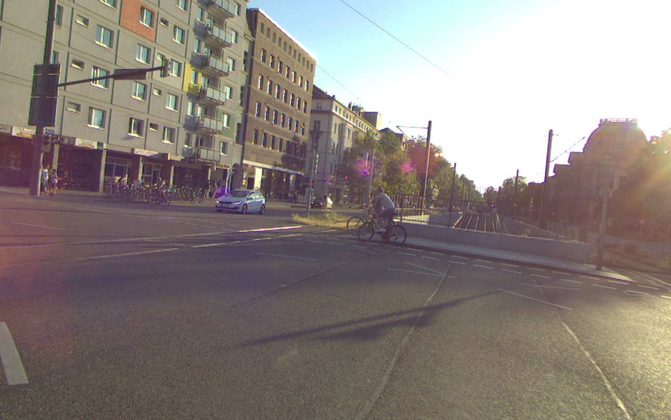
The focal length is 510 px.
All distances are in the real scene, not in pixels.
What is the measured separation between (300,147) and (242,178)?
19056 mm

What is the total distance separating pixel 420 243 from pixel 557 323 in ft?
32.6

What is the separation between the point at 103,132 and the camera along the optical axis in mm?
35504

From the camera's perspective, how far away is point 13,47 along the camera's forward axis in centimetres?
2774

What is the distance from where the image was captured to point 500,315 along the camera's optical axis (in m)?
7.67

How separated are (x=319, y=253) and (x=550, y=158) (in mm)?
28702

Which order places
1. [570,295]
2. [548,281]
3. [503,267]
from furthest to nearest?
[503,267]
[548,281]
[570,295]

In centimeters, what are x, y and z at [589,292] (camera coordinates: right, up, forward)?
(529, -166, 1159)

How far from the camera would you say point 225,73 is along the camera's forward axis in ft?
162

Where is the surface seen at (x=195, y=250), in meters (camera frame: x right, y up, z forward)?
(-2.78, -0.77, 9.94)

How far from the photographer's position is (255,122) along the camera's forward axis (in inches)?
2333

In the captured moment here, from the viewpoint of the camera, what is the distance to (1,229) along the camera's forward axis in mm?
9576

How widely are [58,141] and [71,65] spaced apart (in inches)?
228

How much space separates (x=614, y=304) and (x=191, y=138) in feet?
136

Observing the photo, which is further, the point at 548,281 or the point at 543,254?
the point at 543,254

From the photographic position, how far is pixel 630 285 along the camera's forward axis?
14350mm

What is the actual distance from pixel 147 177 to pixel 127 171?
2.13 metres

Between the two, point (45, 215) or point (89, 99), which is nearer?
point (45, 215)

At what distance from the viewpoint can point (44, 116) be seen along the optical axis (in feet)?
85.2

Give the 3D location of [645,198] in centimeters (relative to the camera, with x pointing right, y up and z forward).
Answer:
(4509, 183, 8151)

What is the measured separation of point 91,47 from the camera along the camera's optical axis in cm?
3351

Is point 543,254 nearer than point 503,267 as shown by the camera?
No

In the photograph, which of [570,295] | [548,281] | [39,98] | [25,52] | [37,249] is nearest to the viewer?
[37,249]
